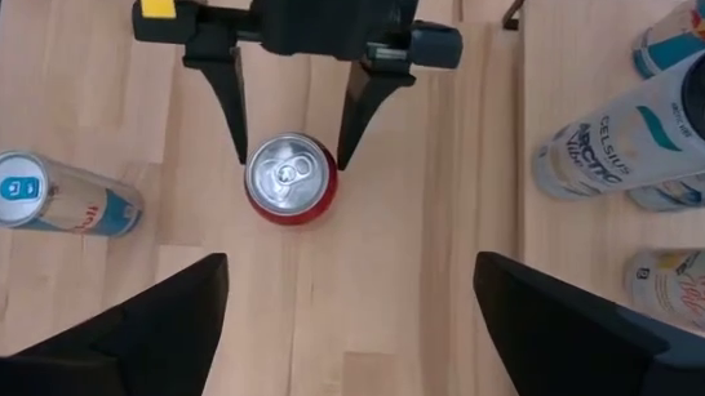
Suppose the image is mirrored across its horizontal midline. Is the pale can located at [677, 279] then right or left of centre?
right
Which side of centre would the pale can located at [677, 279] appear on in a copy of this photo wrongly mirrored left-to-right twice, left or right?
right
